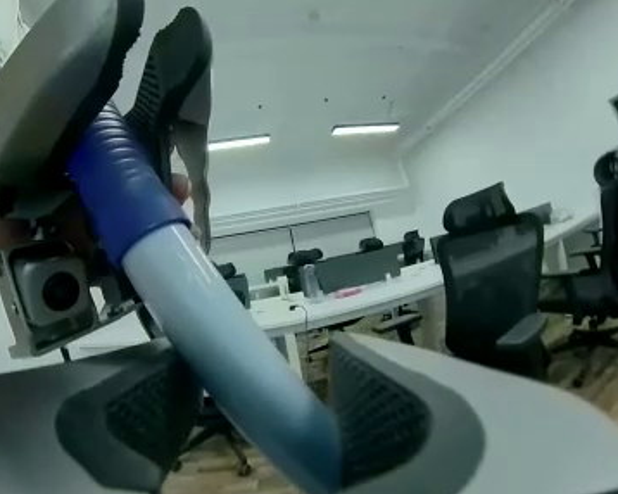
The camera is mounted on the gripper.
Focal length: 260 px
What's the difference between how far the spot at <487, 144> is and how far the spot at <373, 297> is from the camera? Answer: 2.04 m
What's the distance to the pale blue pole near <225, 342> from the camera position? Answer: 0.08 m
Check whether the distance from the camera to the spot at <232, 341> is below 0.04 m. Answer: No
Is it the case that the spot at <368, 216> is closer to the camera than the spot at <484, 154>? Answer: No
